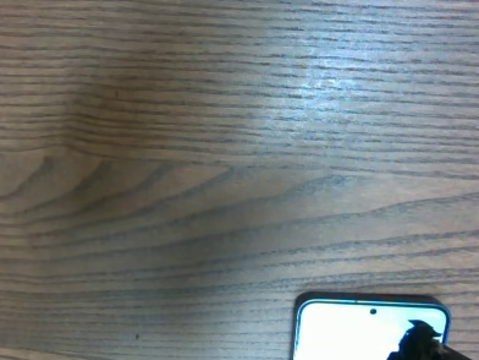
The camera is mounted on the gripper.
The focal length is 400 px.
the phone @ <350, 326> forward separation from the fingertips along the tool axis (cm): 9.4
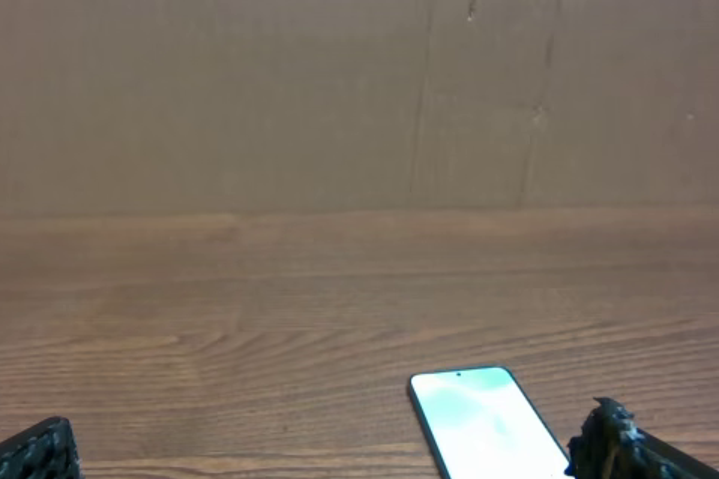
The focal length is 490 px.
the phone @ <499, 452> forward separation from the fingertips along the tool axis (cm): 14.5
